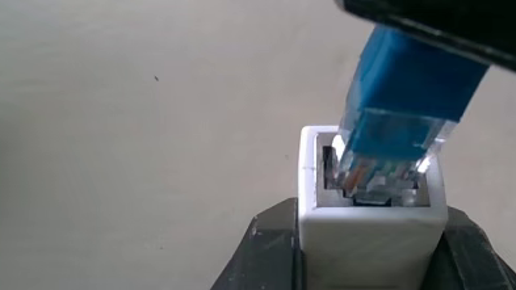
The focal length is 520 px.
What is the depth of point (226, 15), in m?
0.128
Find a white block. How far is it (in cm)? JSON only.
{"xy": [368, 252], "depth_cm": 7.9}
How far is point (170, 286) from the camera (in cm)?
9.9
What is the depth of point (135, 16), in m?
0.124
